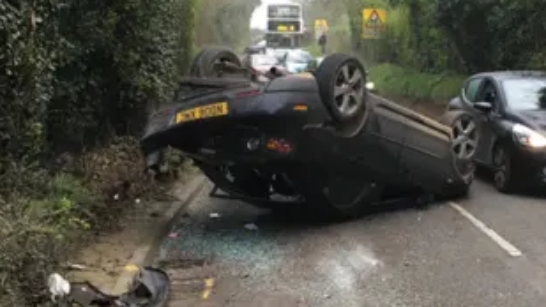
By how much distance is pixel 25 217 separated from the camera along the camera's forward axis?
5.90m

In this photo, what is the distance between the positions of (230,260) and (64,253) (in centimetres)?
170

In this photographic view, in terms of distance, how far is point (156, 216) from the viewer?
403 inches

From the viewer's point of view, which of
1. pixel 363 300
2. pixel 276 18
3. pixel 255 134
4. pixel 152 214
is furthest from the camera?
pixel 276 18

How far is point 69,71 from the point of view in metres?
9.58

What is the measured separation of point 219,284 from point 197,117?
1.91 m

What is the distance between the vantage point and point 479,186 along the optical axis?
12.0 meters

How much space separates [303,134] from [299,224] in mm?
1746

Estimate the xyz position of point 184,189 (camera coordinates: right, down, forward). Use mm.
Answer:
(-1291, 532, 12546)

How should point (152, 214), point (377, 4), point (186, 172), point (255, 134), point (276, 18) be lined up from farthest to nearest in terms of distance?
point (276, 18) → point (377, 4) → point (186, 172) → point (152, 214) → point (255, 134)

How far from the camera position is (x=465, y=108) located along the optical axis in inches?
510

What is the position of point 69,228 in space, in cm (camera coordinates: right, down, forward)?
(-175, 65, 751)

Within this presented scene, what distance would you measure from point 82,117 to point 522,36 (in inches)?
580

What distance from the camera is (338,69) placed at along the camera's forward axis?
838cm

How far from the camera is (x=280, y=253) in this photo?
328 inches

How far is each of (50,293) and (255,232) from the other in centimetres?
364

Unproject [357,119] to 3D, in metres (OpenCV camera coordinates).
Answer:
(0.90, -0.37, 8.72)

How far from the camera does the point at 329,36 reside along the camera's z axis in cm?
6579

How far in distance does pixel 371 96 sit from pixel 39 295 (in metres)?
4.55

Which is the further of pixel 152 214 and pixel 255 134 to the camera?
pixel 152 214

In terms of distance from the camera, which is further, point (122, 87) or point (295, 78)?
point (122, 87)

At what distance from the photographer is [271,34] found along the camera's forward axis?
55.9 metres

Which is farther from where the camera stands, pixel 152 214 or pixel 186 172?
pixel 186 172
